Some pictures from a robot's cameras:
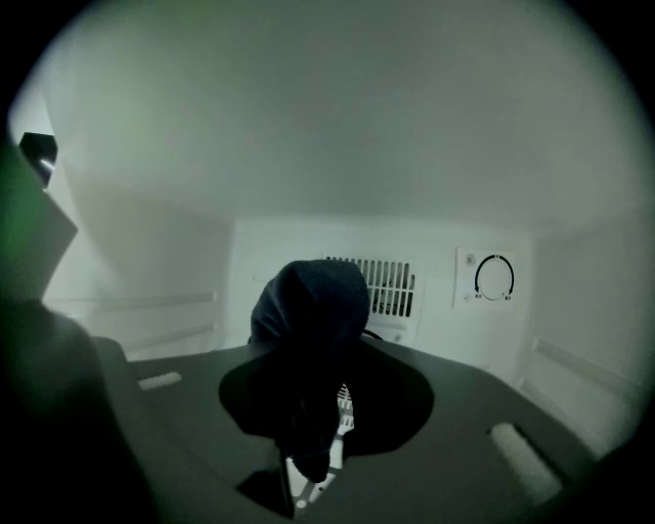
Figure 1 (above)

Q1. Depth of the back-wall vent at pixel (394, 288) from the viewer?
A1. I'd say 13 cm.

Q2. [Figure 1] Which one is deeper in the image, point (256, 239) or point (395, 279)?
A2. Point (256, 239) sits farther back.

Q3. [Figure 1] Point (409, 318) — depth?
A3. Approximately 12 cm.

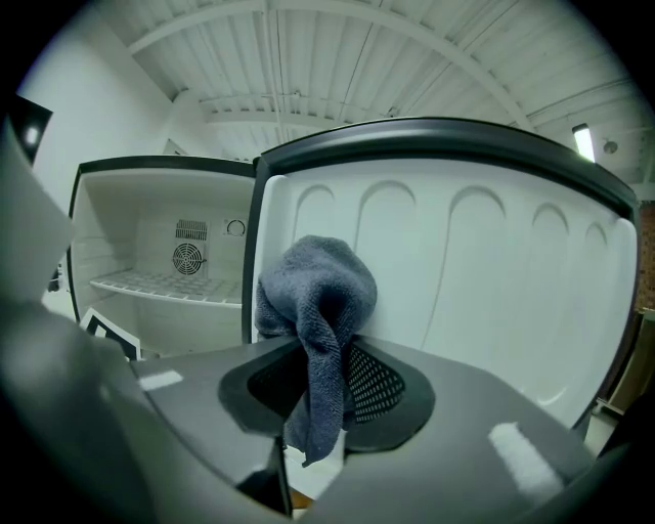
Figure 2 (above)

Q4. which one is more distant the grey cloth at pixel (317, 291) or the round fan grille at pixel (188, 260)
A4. The round fan grille, it's more distant.

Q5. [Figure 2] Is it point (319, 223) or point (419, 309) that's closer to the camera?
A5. Point (419, 309), by the look of it.

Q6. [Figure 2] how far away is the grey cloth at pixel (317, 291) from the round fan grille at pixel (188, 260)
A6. Just about 42 cm.

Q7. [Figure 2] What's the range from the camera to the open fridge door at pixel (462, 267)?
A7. 8 cm or so.

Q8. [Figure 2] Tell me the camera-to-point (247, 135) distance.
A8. 214 cm, roughly.

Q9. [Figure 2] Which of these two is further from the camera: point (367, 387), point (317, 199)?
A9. Point (317, 199) is further away.

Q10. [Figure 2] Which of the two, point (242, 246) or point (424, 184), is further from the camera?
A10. Point (242, 246) is more distant.

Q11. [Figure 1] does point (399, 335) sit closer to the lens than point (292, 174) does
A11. Nope

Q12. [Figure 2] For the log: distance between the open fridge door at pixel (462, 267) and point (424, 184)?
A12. Around 6 cm.

